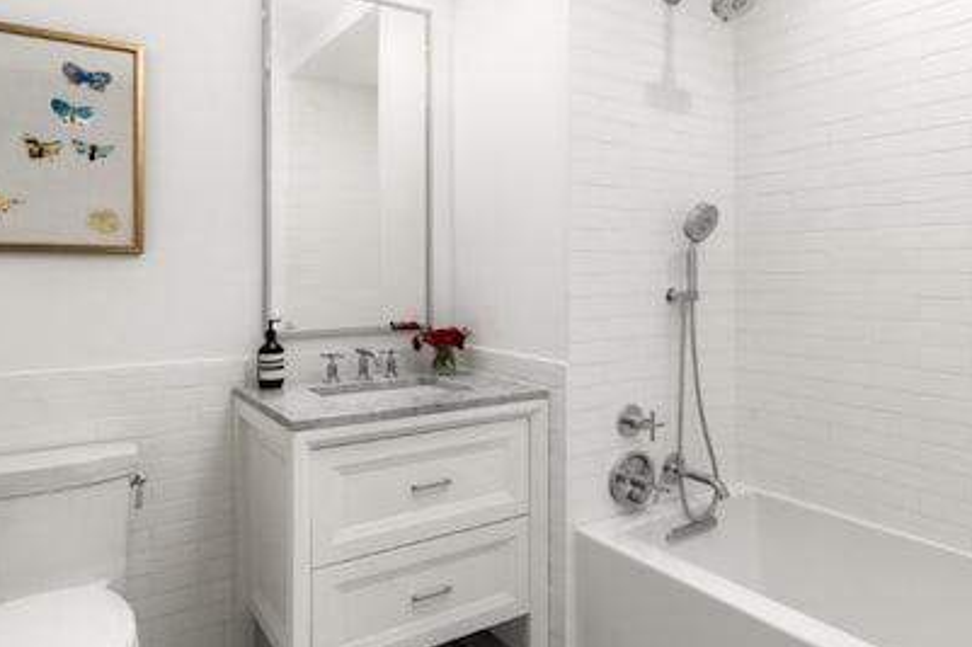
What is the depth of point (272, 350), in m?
2.15
